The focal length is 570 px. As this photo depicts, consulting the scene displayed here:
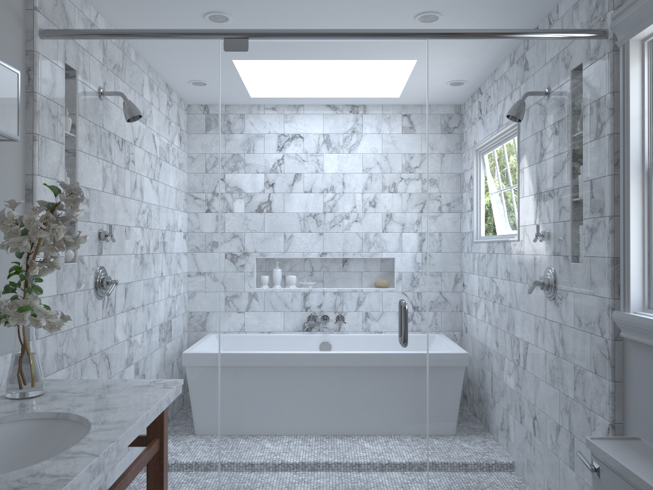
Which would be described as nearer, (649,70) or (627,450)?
(627,450)

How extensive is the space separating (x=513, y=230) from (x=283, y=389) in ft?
9.96

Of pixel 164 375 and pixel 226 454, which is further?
pixel 164 375

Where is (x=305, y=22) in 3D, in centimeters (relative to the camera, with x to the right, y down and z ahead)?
(-11, -116, 294)

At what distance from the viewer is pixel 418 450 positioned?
16.1ft

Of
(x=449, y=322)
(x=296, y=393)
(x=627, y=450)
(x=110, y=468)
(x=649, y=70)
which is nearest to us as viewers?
(x=627, y=450)

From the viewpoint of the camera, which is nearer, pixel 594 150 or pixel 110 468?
pixel 110 468

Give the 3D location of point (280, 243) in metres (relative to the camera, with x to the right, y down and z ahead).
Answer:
(-0.53, -0.02, 6.54)

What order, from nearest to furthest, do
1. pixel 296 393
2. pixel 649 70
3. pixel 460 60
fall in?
pixel 649 70 → pixel 296 393 → pixel 460 60

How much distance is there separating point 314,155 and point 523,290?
10.0 feet

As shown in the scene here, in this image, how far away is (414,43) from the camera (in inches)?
256

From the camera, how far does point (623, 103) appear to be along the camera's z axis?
2159mm

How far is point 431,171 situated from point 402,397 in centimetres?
300

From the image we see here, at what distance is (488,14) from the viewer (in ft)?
9.34

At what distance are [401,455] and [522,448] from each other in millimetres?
1067

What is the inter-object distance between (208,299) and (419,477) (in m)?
3.01

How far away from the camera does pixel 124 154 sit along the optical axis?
19.6ft

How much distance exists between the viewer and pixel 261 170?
698cm

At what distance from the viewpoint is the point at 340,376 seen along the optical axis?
5226 mm

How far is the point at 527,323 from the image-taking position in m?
5.19

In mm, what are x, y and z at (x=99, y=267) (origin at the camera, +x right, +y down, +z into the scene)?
(-2082, 202, 5180)

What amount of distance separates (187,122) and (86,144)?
72.5 inches

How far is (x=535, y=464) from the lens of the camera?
186 inches
